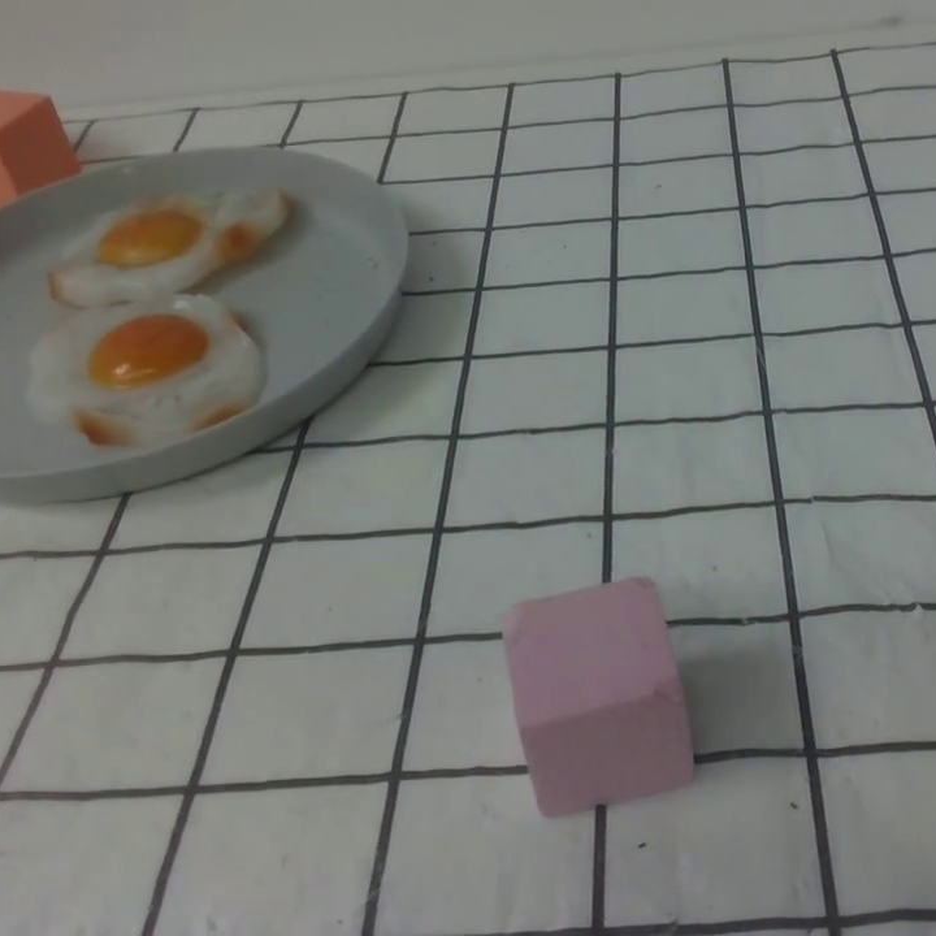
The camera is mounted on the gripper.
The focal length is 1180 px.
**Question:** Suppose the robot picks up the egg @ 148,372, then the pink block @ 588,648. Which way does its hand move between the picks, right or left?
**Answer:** right

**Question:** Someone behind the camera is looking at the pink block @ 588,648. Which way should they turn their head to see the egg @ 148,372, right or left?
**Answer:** left

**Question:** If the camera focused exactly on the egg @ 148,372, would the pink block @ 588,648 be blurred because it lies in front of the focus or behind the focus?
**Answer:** in front of the focus

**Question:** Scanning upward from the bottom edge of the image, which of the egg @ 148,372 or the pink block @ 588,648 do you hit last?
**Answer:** the egg

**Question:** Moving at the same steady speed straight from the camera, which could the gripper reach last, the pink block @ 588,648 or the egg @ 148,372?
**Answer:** the egg

